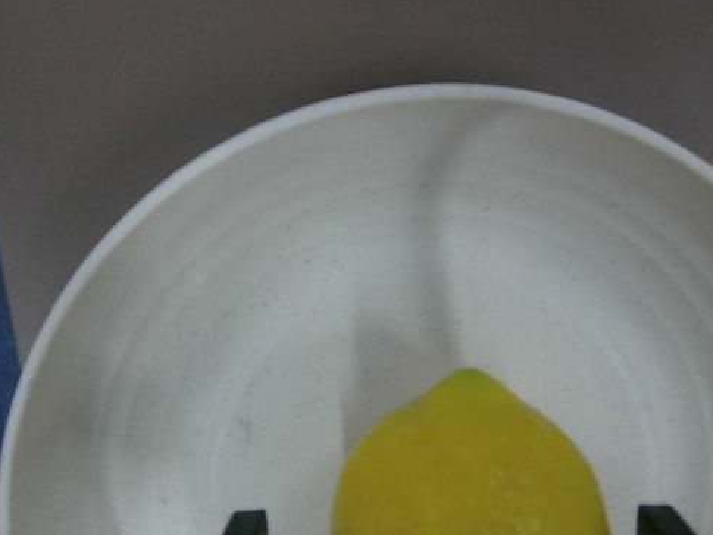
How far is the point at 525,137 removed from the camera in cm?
15.0

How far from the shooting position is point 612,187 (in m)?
0.154

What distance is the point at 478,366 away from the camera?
0.172 meters

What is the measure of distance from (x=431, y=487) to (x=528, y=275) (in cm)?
6.6

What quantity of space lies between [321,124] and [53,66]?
0.071 metres

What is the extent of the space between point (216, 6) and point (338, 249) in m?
0.064

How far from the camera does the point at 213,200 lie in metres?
0.152

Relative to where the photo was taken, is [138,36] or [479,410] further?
[138,36]

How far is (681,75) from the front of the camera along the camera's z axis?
0.164m

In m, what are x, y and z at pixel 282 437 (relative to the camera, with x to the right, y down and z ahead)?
(-0.019, 0.043, 0.175)

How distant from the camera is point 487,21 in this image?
0.536 feet

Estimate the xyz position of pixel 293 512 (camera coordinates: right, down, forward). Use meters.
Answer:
(-0.016, 0.064, 0.177)

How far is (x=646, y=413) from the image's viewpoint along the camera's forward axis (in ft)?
0.565

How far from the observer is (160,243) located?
0.503ft

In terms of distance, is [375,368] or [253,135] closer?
[253,135]

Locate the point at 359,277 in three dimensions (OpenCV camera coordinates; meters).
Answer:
(0.001, 0.002, 0.169)

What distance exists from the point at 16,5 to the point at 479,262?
0.125 m

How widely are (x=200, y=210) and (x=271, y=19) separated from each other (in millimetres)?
50

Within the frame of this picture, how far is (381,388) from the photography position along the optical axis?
17.3cm

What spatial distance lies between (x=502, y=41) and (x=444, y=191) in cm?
3.9

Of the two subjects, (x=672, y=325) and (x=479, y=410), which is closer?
(x=479, y=410)
